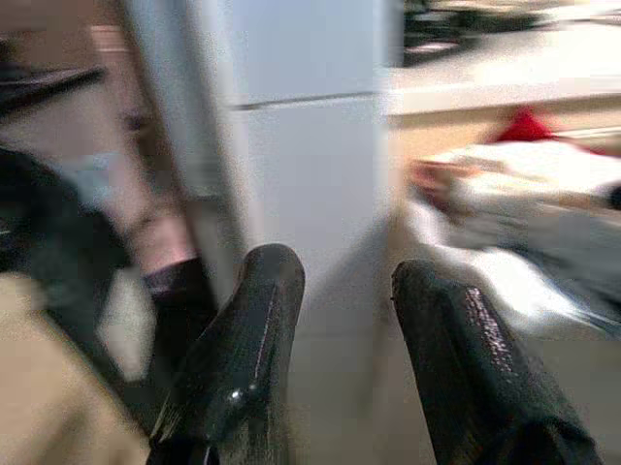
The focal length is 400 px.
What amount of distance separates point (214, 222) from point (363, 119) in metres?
0.167

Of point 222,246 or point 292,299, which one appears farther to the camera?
point 222,246

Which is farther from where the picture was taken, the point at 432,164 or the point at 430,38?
the point at 430,38

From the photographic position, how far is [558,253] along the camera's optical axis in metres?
0.319

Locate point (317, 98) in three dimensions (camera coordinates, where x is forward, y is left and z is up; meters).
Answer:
(0.331, -0.003, 0.112)

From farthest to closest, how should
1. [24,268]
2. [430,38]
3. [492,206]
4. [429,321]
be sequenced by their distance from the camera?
[430,38] > [492,206] > [24,268] > [429,321]

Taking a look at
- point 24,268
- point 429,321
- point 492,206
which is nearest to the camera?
point 429,321

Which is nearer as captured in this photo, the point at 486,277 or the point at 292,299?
the point at 292,299

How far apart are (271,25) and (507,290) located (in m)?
0.257

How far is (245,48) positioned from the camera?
0.304 meters

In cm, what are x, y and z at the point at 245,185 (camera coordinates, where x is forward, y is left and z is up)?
(36.5, 6.3, 4.3)

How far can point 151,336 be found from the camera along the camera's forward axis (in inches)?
11.66

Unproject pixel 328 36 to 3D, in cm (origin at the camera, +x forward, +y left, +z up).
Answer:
(30.4, -1.1, 15.1)

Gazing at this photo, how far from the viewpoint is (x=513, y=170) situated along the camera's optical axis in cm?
37.5

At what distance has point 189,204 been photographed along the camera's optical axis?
1.244 feet

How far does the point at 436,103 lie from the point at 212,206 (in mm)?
378

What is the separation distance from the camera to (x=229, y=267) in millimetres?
413

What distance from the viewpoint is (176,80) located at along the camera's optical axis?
30.0 centimetres

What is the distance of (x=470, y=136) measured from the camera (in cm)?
60.8

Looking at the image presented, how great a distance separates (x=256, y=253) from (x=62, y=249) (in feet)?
0.538

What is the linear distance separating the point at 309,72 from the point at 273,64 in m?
0.029

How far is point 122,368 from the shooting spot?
0.237m

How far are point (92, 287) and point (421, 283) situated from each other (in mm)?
205
